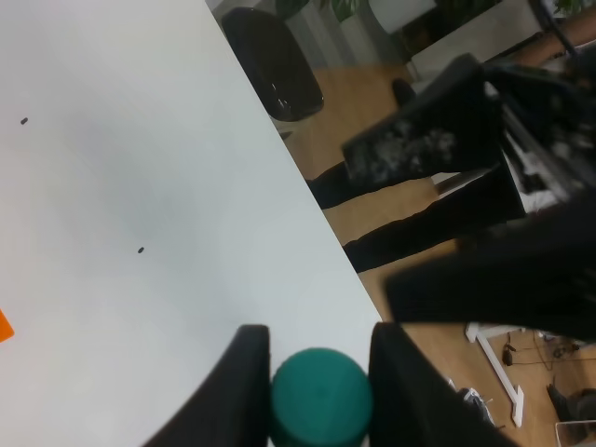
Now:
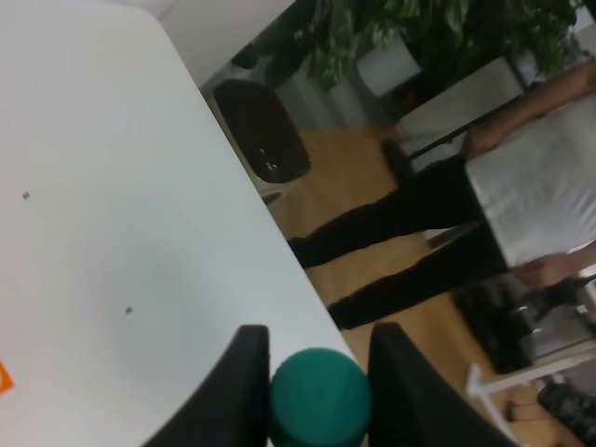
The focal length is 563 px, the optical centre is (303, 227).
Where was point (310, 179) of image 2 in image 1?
[318, 118]
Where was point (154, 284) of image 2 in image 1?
[166, 225]
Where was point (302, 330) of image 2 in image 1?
[319, 276]
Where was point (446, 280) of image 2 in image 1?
[458, 226]
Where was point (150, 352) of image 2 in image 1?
[163, 298]
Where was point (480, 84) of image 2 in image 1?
[497, 21]
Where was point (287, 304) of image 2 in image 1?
[304, 249]
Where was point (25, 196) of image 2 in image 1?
[23, 121]
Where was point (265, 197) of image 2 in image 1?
hidden
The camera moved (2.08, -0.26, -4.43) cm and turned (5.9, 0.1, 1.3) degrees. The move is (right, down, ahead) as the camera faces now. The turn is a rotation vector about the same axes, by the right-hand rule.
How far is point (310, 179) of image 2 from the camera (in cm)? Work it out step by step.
Same point in image 1: (318, 118)
Lens distortion: small
With the camera's turn undone = (318, 118) rotated by (-5.9, -0.1, -1.3) degrees = (315, 177)
Disparity in x = 315 − 310 = 5 px, too small to triangulate
Depth by eye ≈ 211.6 cm
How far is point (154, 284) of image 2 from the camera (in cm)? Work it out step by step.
Same point in image 1: (166, 225)
Lens distortion: small
With the camera's turn undone = (166, 225) rotated by (-5.9, -0.1, -1.3) degrees = (165, 286)
Disparity in x = 165 − 154 = 11 px
Pixels from centre = 165 − 303 = -138 px
Depth = (focal length × move right − pixels from centre × move ahead) / disparity = (563 × 2.08 − (-138) × (-4.43)) / 11 = (1171.04 − 611.34) / 11 = 559.7 / 11 = 50.9 cm
